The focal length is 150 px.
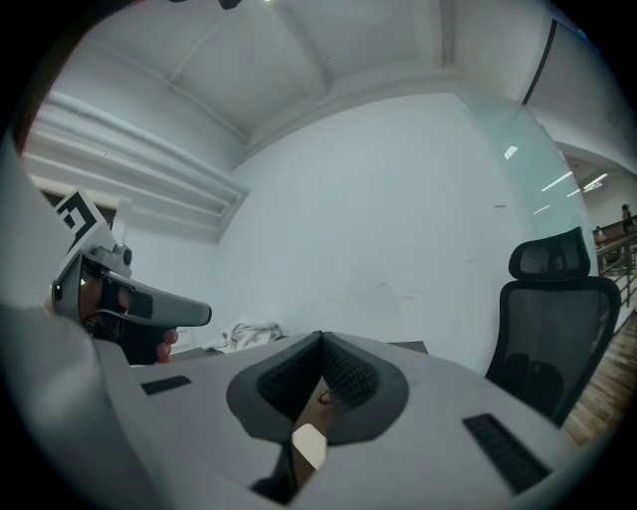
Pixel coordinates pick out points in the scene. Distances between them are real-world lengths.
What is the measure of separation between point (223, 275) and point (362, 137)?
1866 mm

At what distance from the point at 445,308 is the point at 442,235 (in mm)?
397

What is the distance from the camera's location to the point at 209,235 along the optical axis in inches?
62.20

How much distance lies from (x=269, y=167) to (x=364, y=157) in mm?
988

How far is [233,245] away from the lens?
1470mm

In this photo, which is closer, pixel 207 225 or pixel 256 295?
pixel 256 295

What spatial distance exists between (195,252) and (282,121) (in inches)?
84.07

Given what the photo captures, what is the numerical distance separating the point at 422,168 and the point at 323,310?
3.667ft

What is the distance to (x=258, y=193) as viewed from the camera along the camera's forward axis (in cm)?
141.0

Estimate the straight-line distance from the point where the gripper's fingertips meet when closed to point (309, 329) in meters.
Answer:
0.967

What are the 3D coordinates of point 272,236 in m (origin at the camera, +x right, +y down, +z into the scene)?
(-0.394, -0.180, 1.227)

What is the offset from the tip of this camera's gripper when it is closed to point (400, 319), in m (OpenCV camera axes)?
(0.454, 0.284, 0.636)

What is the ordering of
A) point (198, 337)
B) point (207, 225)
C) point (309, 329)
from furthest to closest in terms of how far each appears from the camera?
point (207, 225)
point (198, 337)
point (309, 329)

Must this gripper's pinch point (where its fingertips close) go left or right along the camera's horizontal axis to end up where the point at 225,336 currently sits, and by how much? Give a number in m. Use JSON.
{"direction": "left", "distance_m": 0.575}

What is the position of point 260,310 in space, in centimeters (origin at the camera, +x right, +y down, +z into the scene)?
(-49.6, 43.8, 118.7)

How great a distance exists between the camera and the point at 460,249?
64.9cm

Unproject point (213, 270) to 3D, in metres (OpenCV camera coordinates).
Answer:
(-1.237, 0.144, 1.557)

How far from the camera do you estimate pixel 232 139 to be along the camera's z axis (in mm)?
1831

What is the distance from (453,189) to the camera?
686 millimetres

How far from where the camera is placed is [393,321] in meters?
0.756

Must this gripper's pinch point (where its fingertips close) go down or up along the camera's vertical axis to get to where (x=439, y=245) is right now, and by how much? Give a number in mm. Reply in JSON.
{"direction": "up", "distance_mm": 122}

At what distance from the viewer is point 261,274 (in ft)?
4.022

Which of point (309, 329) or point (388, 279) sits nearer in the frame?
point (388, 279)

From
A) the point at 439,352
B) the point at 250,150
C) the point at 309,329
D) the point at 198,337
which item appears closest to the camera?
the point at 439,352

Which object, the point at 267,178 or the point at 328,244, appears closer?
the point at 328,244

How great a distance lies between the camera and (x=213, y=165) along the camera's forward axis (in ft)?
5.087

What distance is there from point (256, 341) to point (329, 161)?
1337mm
